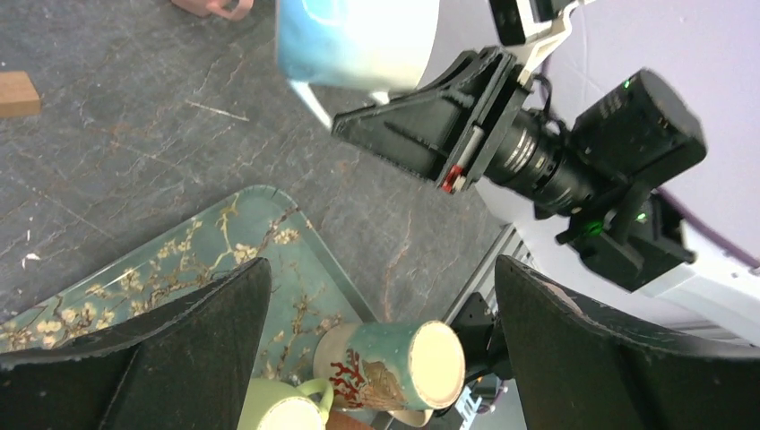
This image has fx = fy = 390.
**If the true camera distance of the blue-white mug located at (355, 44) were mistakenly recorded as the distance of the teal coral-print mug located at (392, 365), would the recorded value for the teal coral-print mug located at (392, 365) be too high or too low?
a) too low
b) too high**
a

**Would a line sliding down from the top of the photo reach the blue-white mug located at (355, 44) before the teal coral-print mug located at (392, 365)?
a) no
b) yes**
b

